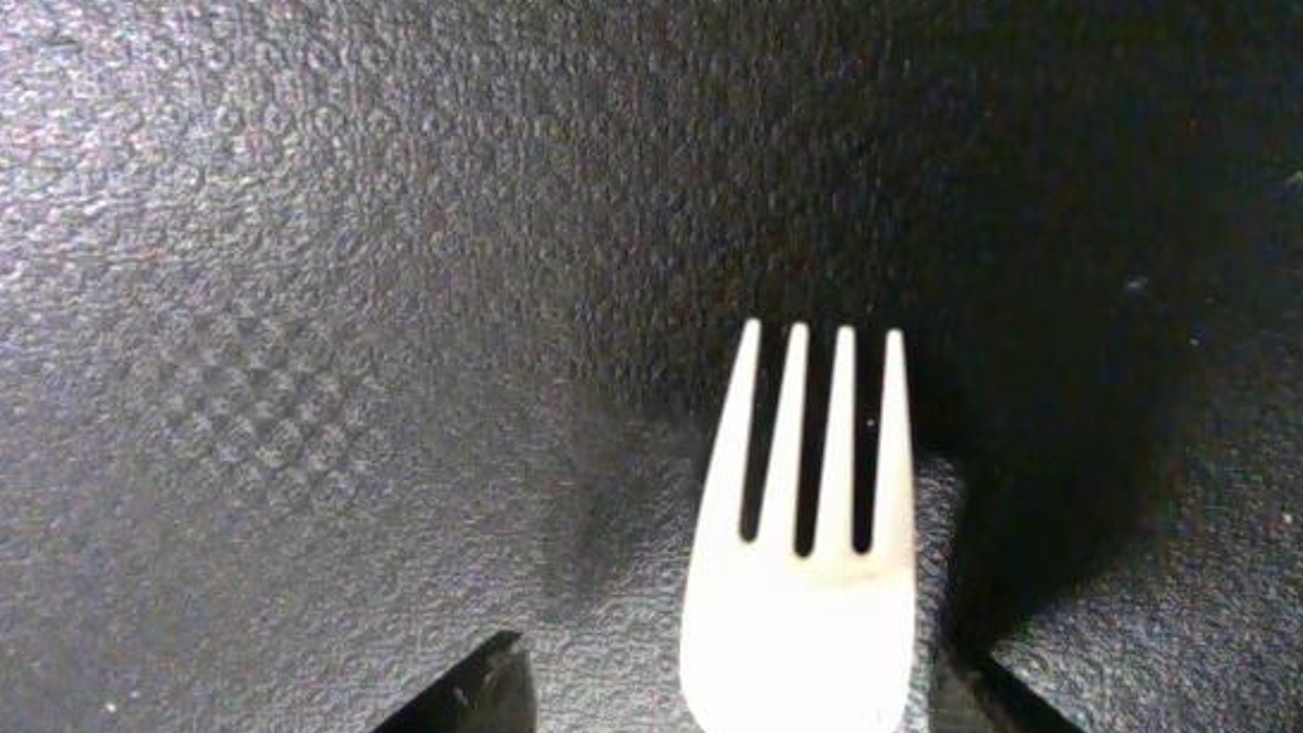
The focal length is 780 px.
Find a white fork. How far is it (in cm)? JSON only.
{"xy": [800, 621], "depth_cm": 7.7}
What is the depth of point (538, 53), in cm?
8.0
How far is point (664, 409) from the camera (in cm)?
8.9
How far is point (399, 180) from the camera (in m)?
0.09
